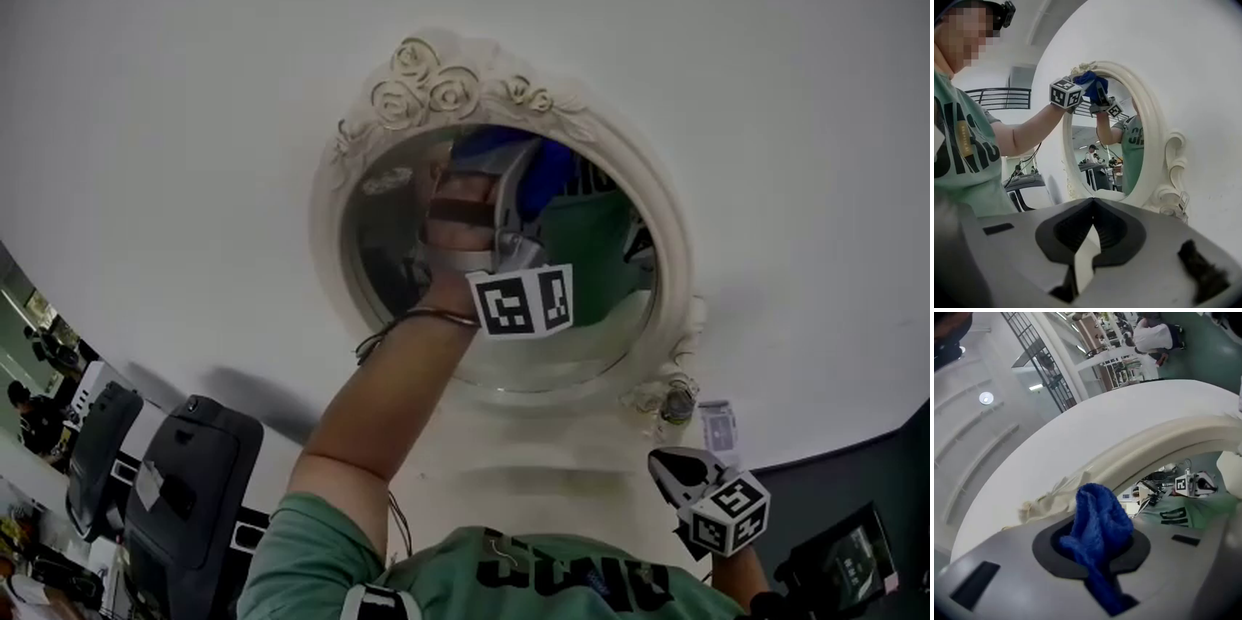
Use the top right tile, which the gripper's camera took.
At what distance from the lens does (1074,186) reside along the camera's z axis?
0.538 m

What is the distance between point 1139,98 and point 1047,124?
1.003 ft

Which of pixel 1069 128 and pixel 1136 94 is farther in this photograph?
pixel 1069 128

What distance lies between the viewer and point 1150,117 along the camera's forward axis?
0.175 meters

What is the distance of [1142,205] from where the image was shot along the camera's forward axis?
219 millimetres

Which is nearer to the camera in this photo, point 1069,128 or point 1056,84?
point 1056,84

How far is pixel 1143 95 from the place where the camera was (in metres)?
0.176

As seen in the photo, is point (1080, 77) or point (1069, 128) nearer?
point (1080, 77)

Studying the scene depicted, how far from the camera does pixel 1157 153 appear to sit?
0.175 m

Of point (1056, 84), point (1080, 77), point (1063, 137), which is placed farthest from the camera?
point (1063, 137)

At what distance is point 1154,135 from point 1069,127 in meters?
0.485

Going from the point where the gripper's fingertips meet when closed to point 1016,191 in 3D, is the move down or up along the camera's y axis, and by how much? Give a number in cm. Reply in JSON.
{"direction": "down", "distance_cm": 26.3}

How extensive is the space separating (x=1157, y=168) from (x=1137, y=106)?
159 millimetres

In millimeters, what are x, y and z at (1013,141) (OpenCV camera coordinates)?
(-276, -45, 286)

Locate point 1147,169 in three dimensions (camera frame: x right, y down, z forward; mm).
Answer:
(147, 38, 198)

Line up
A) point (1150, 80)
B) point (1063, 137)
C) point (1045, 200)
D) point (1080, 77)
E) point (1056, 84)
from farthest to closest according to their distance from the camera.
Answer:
point (1045, 200) → point (1063, 137) → point (1080, 77) → point (1056, 84) → point (1150, 80)

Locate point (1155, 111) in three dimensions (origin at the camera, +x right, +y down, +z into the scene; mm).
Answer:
(150, -97, 164)

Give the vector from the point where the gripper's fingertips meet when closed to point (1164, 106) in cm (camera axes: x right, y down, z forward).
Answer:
(16.7, -15.8, 4.2)

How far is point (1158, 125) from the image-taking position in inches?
6.46

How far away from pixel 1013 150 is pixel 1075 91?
0.302m

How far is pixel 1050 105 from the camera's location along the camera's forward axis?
0.296 metres

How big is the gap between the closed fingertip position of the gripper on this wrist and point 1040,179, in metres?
0.923

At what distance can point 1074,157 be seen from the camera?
1.881 ft

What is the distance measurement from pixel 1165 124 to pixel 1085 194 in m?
0.459

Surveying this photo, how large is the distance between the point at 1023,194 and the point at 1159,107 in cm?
99.2

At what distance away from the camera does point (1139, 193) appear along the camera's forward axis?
22.5 centimetres

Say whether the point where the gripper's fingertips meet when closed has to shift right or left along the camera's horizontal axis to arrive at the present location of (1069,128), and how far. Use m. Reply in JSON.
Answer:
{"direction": "left", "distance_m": 0.116}
